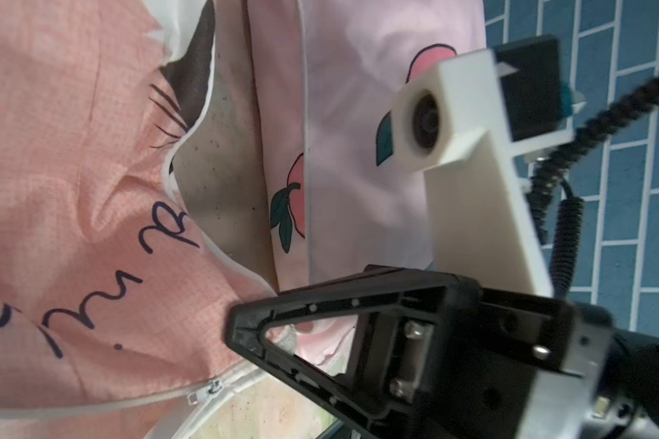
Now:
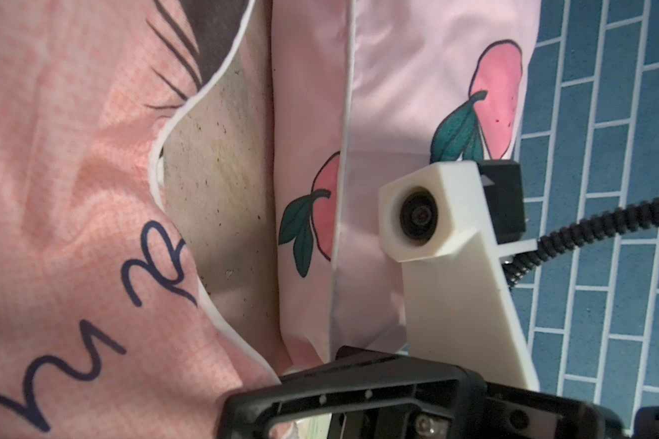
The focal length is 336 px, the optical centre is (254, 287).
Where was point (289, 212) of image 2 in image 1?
[274, 202]
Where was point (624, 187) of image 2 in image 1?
[651, 134]
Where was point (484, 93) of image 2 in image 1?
hidden
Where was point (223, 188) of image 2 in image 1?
[219, 190]
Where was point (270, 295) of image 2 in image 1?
[269, 269]
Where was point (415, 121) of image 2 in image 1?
[360, 122]
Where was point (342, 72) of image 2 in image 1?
[299, 92]
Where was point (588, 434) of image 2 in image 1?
moved
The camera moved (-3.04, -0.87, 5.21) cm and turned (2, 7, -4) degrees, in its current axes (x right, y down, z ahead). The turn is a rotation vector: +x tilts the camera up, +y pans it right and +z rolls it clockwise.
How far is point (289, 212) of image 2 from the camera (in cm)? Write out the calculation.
Same point in image 1: (274, 202)
Lens distortion: small
Without the rotation = (274, 202) rotated by (-2, -7, 4) degrees = (238, 215)
Disparity in x = 238 − 289 = -51 px
Pixels from centre = 238 − 254 = -16 px
Depth = (focal length × move right − pixels from centre × move ahead) / disparity = (336 × (-3.04) − (-16) × 5.21) / (-51) = (-1021.44 − (-83.36)) / (-51) = -938.08 / (-51) = 18.4 cm
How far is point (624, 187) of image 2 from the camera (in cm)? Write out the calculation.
Same point in image 1: (651, 134)
Lens distortion: small, but non-square pixels can throw off triangulation
Depth by eye ≈ 46.8 cm
